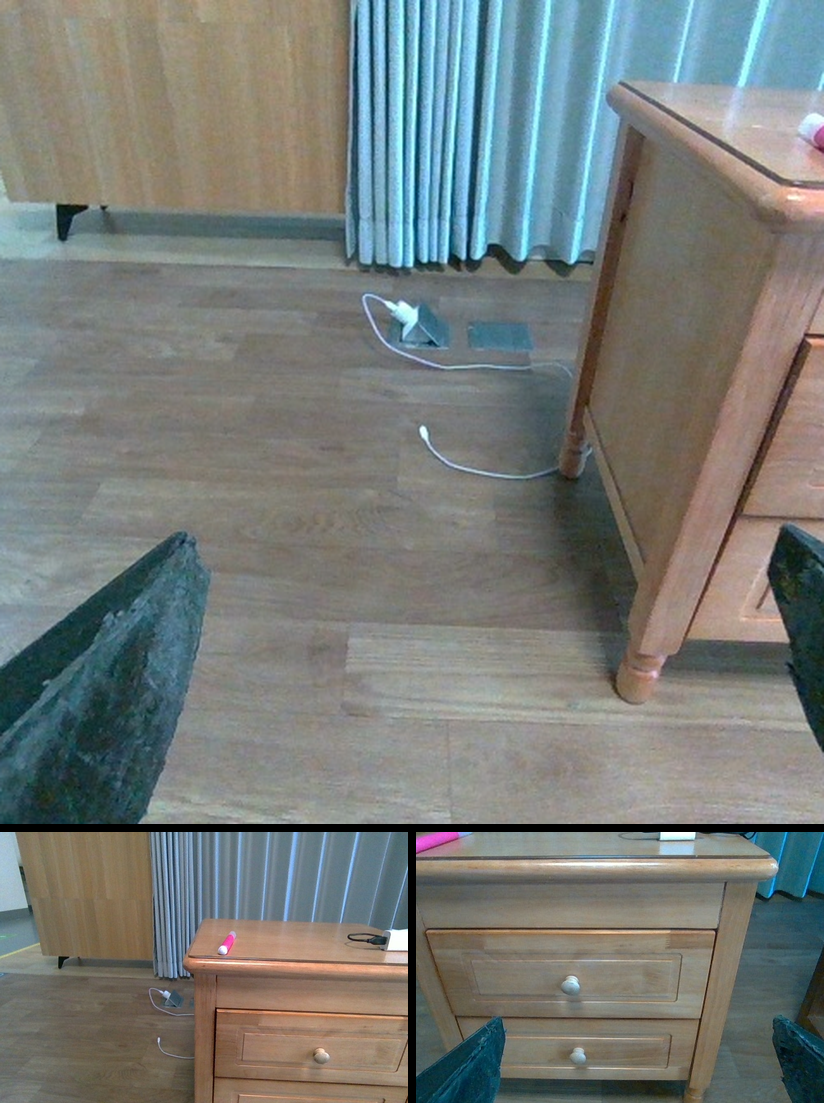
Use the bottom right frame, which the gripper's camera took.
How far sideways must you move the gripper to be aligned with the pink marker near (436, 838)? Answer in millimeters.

Approximately 227 mm to the left.

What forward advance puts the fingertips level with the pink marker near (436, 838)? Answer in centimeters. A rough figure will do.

That'd be 36 cm.

